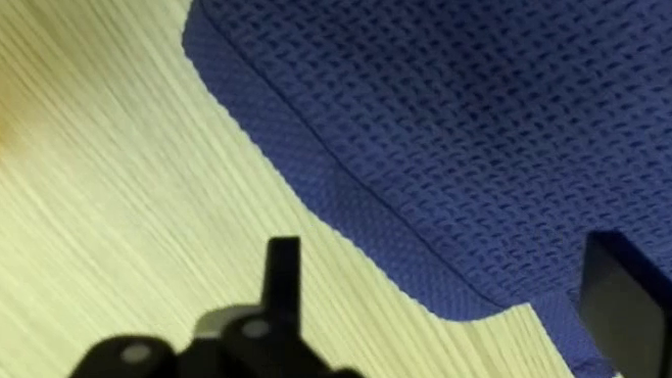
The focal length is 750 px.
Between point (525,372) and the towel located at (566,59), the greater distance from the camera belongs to point (525,372).
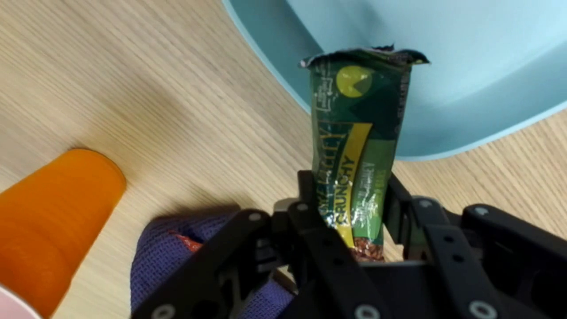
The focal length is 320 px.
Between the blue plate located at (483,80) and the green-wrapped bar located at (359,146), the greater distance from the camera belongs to the blue plate.
